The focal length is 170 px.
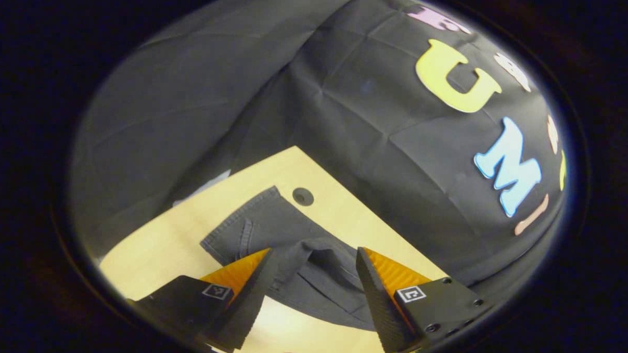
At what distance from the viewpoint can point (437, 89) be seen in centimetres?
40.6

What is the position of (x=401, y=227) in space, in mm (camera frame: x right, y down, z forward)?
(394, 259, 643)

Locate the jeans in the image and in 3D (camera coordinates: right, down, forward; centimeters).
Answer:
(292, 257), at (-4.2, 17.6, 28.5)

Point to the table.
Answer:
[157, 251]

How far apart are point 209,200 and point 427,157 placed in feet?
2.321

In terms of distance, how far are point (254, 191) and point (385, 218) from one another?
58.0 cm

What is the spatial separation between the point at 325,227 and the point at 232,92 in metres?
0.836

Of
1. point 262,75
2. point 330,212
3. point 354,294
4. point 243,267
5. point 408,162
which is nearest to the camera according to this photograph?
point 243,267

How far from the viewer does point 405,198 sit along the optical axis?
1.989ft

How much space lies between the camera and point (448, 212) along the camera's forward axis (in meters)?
0.505

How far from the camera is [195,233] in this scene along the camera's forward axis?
0.236 meters

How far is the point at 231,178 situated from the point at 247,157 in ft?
2.962

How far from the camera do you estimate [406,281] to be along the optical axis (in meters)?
0.074

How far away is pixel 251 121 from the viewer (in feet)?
3.425

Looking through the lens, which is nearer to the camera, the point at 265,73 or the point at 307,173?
the point at 307,173

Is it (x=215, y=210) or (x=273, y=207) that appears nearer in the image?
(x=215, y=210)

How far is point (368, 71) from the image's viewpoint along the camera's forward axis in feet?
1.787

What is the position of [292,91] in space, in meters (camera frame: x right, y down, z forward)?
(-0.123, -0.536, 0.810)

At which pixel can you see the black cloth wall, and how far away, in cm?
[308, 95], 75.8 cm

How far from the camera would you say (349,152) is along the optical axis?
28.00 inches
